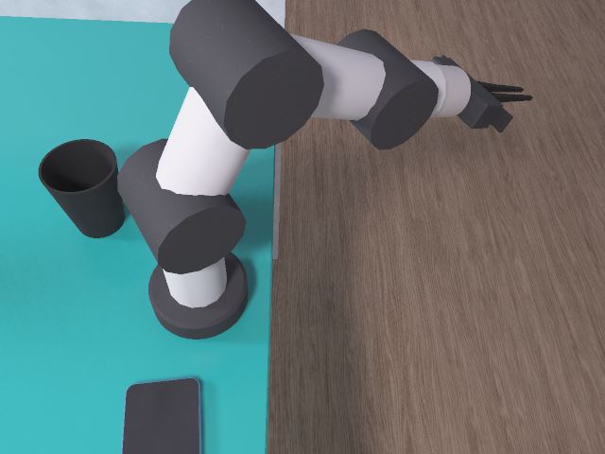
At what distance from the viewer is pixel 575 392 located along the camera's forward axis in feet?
4.45

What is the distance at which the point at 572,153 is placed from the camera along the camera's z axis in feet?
6.21

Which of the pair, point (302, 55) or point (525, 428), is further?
point (525, 428)

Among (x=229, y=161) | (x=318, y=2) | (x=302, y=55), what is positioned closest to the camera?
(x=302, y=55)

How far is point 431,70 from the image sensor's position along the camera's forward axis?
53.0 centimetres

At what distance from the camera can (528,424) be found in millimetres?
1301

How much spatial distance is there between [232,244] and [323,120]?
1524 millimetres

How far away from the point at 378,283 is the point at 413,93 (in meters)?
1.09

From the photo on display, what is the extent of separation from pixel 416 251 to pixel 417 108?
1.14m

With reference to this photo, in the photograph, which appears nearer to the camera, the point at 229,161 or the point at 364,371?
the point at 229,161

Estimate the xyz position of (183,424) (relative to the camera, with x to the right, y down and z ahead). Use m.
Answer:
(-0.117, 0.194, 0.506)

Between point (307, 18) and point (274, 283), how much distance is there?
138.1 centimetres

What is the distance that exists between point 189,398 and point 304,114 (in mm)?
312

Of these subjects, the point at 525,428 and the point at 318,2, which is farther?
the point at 318,2

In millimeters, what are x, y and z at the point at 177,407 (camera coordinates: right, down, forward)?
(-126, 181, 515)

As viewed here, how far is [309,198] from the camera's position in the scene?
1701mm

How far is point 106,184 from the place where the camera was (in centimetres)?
56.9

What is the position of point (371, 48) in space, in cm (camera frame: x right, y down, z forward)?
(6.7, -17.2, 49.5)

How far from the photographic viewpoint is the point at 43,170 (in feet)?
1.89

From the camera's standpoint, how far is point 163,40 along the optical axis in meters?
0.89

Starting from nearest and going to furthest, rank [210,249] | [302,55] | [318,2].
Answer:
[302,55] → [210,249] → [318,2]

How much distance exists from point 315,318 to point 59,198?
0.97m

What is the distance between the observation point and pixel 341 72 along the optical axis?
16.77 inches
